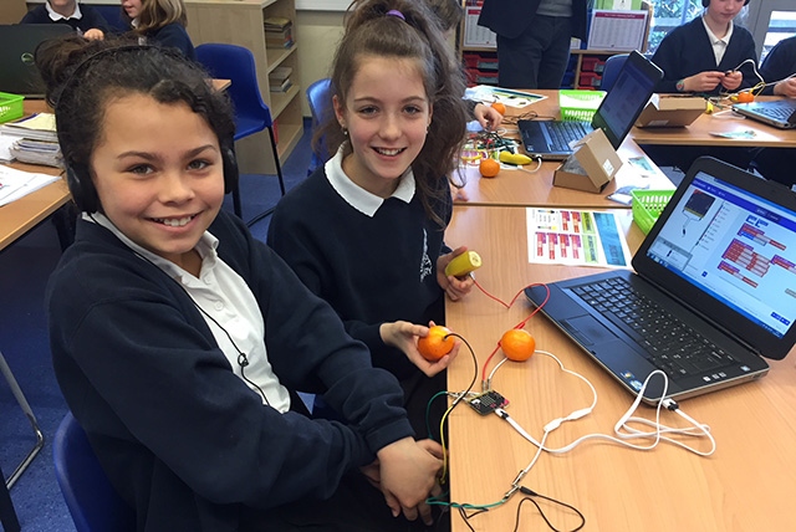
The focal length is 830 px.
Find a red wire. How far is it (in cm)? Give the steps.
Location: (509, 306)
Opposite edges: (481, 380), (534, 282)
Apparent size = √((534 - 481)² + (380 - 282)²) = 111 px
Real size ≈ 14.5 cm
Depth = focal length × real size / apparent size = 830 × 14.5 / 111 = 108.4 cm
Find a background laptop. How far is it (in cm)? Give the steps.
Location: (694, 285)
Opposite edges: (600, 362), (794, 208)
Apparent size = √((794 - 600)² + (362 - 208)²) = 248 px
Real size ≈ 30.5 cm
Depth = focal length × real size / apparent size = 830 × 30.5 / 248 = 102.1 cm
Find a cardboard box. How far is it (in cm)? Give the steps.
Location: (671, 111)
Opposite edges: (636, 119), (704, 105)
Apparent size = √((704 - 636)² + (119 - 105)²) = 69 px
Real size ≈ 15.8 cm
Depth = focal length × real size / apparent size = 830 × 15.8 / 69 = 190.1 cm
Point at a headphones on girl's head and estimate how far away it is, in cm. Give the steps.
Location: (82, 169)
Opposite edges: (65, 160), (234, 144)
Apparent size = √((234 - 65)² + (160 - 144)²) = 170 px
Real size ≈ 17.5 cm
Depth = focal length × real size / apparent size = 830 × 17.5 / 170 = 85.4 cm
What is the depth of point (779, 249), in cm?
96.8
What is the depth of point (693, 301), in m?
1.05
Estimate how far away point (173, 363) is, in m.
0.83
